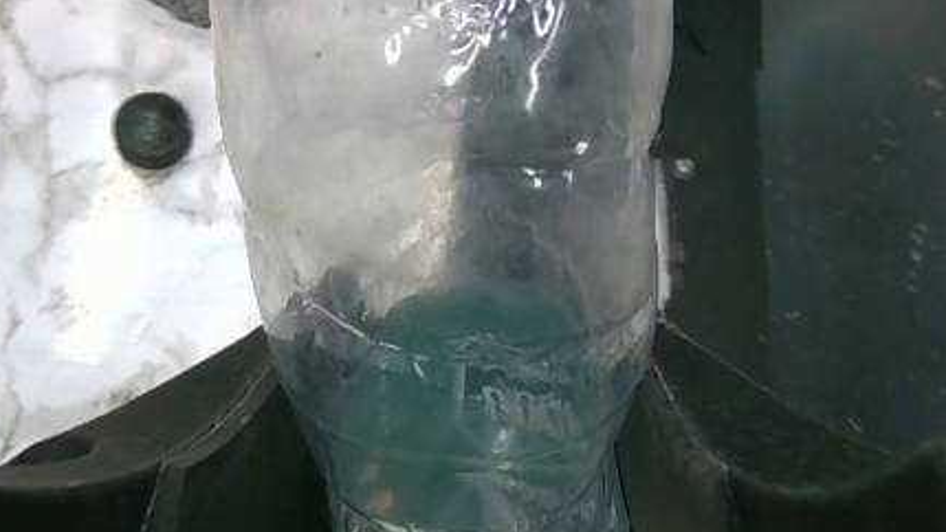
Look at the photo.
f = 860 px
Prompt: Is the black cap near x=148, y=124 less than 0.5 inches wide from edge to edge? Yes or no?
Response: no

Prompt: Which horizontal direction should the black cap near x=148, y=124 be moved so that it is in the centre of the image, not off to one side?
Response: right

